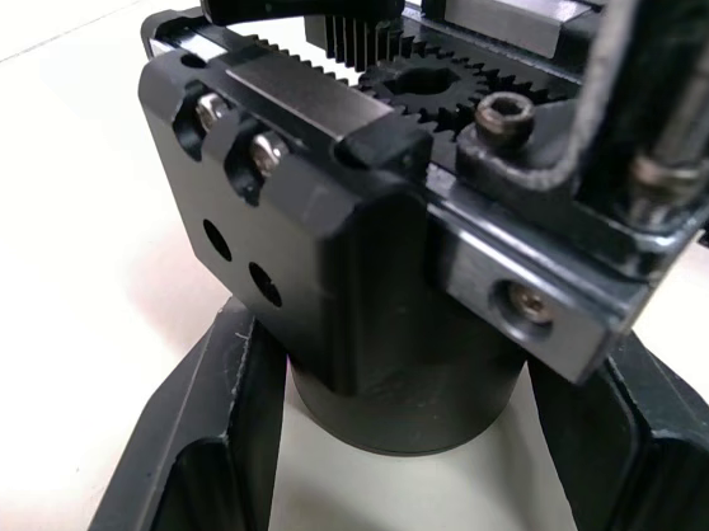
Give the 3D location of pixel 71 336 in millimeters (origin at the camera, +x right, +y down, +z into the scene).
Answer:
(-59, 15, 105)

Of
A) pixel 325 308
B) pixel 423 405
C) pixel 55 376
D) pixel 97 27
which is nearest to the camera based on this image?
pixel 325 308

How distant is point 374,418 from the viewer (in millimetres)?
76

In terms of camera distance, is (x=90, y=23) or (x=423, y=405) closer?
(x=423, y=405)

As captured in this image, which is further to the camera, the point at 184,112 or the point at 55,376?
the point at 55,376

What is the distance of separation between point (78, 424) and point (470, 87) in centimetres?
8.9

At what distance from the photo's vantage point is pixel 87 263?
4.61 inches

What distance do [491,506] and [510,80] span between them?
0.221 ft

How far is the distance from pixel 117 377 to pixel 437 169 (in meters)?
0.078

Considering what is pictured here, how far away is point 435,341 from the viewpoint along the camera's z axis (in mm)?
62

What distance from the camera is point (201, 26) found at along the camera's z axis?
71mm

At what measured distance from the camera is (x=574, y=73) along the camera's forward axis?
0.201 feet

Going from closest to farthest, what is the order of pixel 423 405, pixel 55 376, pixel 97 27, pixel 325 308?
1. pixel 325 308
2. pixel 423 405
3. pixel 55 376
4. pixel 97 27

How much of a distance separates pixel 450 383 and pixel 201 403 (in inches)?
1.34

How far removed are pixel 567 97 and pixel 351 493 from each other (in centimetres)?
7.0

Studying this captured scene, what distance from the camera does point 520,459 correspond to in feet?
0.292

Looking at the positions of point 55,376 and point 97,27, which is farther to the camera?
point 97,27

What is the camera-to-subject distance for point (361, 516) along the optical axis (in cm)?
8.3

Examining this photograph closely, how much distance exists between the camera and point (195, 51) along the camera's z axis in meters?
0.066

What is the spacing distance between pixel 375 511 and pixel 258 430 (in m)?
0.030

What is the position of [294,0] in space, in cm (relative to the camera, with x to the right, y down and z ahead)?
(-0.9, -3.9, 7.2)

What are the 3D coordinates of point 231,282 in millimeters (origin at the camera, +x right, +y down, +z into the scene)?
(-17, 2, 68)

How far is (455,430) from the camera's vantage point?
0.082m
